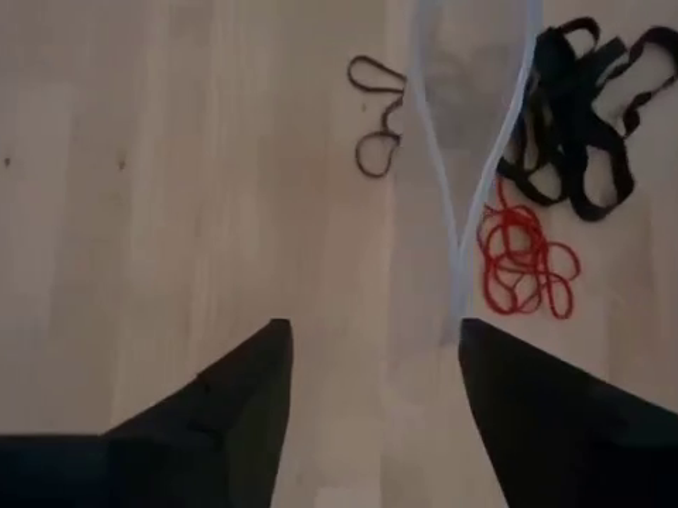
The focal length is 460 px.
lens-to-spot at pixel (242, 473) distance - 6.6 cm
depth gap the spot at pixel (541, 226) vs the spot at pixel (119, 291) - 4.8 cm
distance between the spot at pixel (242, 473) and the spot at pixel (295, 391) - 24.1 cm
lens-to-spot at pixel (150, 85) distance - 31.5 cm
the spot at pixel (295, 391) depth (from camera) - 30.0 cm
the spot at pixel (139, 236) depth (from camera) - 29.9 cm
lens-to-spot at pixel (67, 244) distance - 29.2 cm
